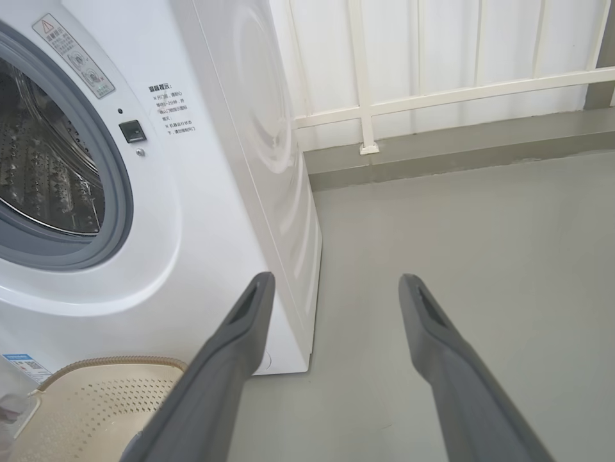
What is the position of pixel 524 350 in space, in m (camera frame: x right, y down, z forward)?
(0.359, 0.198, 0.493)

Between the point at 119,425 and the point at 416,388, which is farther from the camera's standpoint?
the point at 119,425

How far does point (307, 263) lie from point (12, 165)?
601mm

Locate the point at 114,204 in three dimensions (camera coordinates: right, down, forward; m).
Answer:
(-0.236, -0.033, 0.396)

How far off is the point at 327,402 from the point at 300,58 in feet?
3.22

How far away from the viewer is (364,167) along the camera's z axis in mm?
1057

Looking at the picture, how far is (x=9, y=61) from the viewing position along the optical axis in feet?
1.01

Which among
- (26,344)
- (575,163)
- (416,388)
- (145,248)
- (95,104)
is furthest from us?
(575,163)

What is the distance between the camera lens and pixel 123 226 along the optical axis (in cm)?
41.9

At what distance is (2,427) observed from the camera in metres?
0.46

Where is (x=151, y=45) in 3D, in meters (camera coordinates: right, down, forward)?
(-0.135, -0.161, 0.276)

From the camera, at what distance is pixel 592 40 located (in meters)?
0.91

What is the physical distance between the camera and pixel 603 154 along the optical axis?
0.91 m

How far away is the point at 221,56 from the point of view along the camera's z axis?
0.34 meters

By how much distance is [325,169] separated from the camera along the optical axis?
3.584ft

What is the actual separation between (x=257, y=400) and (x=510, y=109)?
1.27 metres

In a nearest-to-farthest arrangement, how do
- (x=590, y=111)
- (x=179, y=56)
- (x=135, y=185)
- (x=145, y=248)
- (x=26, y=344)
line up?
(x=179, y=56) < (x=135, y=185) < (x=145, y=248) < (x=26, y=344) < (x=590, y=111)

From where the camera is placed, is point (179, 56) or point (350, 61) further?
point (350, 61)

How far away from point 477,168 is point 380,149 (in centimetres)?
34.5

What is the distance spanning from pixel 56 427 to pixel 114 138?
492 millimetres

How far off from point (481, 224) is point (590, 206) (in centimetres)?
27.5

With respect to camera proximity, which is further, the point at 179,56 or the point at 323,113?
the point at 323,113

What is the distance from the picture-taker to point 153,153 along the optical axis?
1.162 feet
